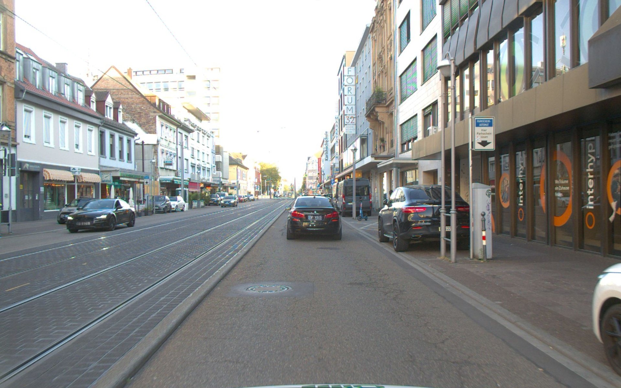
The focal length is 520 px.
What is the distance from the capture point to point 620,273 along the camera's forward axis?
4.62 metres

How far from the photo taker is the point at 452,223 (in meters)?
13.8

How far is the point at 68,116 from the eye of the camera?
121ft

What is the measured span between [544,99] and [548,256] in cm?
353

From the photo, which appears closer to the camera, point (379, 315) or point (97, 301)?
point (379, 315)

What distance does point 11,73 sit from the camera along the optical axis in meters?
29.6

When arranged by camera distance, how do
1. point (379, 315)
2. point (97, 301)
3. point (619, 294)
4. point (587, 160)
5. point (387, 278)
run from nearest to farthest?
point (619, 294), point (379, 315), point (97, 301), point (387, 278), point (587, 160)

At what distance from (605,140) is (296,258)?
7.57m

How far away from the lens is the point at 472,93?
68.5ft

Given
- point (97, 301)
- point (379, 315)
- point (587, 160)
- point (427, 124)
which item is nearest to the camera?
point (379, 315)

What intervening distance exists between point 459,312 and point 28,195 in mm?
32683

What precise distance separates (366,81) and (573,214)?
4140cm

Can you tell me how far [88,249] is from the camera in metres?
14.5

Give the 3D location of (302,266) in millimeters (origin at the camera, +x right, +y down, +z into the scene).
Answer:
(-279, 1578, 11470)

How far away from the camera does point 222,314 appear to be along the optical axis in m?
6.79

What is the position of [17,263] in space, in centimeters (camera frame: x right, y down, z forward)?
(-669, 155, 1172)

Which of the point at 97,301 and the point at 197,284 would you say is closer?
the point at 97,301

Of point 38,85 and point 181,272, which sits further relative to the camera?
point 38,85

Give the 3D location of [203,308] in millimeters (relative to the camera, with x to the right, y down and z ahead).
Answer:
(-1519, 1525, 7095)

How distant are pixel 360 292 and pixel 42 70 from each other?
34221 millimetres

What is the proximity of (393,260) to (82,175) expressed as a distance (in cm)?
3208

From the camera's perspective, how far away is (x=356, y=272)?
34.6 feet

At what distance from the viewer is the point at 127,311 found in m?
6.64
